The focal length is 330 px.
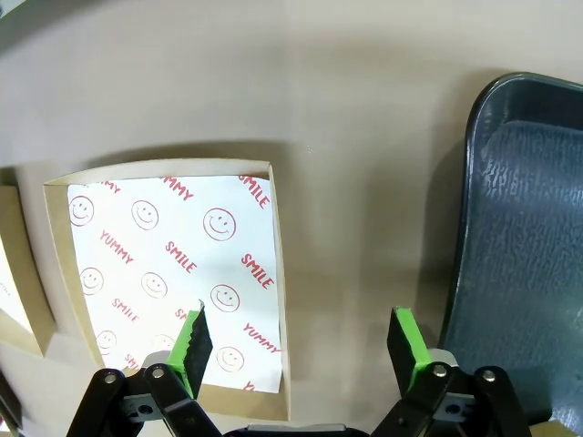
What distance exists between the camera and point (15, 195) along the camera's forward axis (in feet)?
0.59

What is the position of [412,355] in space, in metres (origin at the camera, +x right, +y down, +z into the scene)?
(0.039, 0.043, 0.100)

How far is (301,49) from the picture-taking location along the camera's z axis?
134mm

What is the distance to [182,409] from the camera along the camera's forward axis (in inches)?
2.96

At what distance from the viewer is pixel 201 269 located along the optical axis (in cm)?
17.0

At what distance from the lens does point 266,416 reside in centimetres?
16.7

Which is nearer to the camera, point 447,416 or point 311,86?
point 447,416

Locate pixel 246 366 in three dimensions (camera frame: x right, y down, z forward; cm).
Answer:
(-3.0, 8.5, 18.6)

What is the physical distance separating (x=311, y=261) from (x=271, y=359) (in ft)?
0.21

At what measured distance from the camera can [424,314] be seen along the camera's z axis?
0.17 m

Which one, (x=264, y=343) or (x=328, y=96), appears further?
(x=264, y=343)

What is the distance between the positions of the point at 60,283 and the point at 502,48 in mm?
313

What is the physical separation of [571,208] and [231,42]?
0.630 ft

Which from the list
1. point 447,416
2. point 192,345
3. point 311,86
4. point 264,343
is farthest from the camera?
point 264,343

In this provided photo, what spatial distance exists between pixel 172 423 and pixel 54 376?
0.29 m

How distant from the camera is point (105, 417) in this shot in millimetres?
70

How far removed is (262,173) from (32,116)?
0.17 metres

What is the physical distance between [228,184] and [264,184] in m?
0.02

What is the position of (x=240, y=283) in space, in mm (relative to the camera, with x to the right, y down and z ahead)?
(-29, 30, 168)

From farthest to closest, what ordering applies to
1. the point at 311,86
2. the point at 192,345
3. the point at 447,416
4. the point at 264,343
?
the point at 264,343 → the point at 311,86 → the point at 192,345 → the point at 447,416

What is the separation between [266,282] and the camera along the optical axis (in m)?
0.17

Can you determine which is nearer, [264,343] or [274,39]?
[274,39]

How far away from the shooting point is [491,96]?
104 mm
